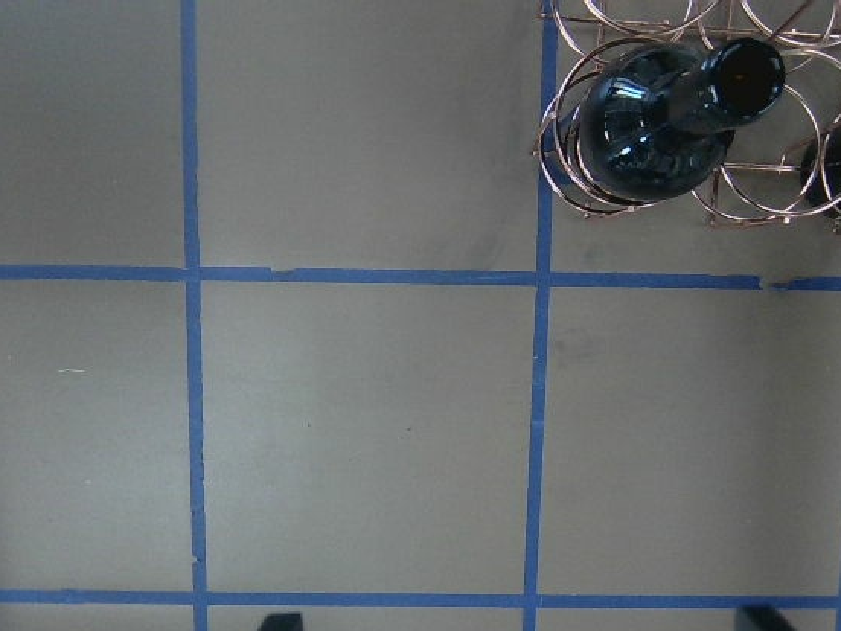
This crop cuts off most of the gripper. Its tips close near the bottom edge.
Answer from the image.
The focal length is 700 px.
Question: find the forward offset of the wine bottle at 649,128 from the fingertips along the gripper's pointing direction
Answer: 0.155m ahead.

Question: To get the tool pointing straight at the wine bottle at 649,128, which way do I go and by how much?
Answer: Adjust 0.068m right and 0.146m up.

